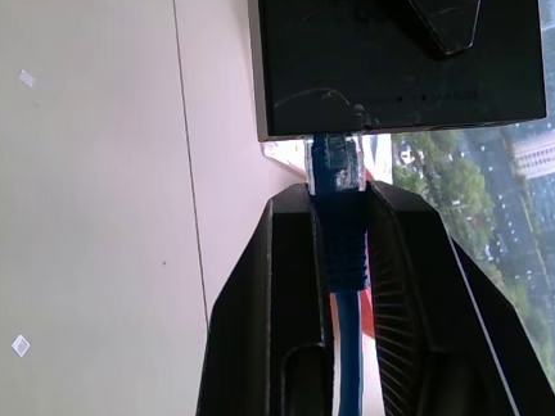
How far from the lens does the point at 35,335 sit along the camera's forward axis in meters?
0.179

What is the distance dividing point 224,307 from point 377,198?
0.116 ft

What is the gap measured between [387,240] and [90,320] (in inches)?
6.25

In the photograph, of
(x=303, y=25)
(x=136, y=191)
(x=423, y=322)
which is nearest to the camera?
(x=423, y=322)

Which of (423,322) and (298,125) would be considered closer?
(423,322)

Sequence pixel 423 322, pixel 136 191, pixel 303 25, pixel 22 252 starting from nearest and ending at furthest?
1. pixel 423 322
2. pixel 303 25
3. pixel 22 252
4. pixel 136 191

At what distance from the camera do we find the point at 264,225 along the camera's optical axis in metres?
0.081

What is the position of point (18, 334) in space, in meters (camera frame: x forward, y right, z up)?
(0.173, -0.089, -0.044)

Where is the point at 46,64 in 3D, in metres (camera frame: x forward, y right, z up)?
(0.222, -0.105, 0.065)

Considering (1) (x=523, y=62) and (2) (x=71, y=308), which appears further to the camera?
(2) (x=71, y=308)

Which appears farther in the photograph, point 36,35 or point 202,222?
point 202,222

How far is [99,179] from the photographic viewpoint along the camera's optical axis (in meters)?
0.231

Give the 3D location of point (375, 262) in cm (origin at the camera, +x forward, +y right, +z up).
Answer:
(8.7, 1.6, -0.9)

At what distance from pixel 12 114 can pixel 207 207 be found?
5.32 inches

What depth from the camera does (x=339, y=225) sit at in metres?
0.095

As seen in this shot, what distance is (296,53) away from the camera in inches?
3.56

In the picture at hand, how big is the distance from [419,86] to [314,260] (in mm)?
42

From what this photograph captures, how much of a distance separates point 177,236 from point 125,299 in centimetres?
5.8

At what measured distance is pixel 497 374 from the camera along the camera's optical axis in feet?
0.196

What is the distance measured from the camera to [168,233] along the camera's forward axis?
0.267m

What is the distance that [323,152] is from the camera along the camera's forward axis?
94mm

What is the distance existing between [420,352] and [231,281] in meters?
0.026

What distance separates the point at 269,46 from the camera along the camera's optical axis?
0.296 feet
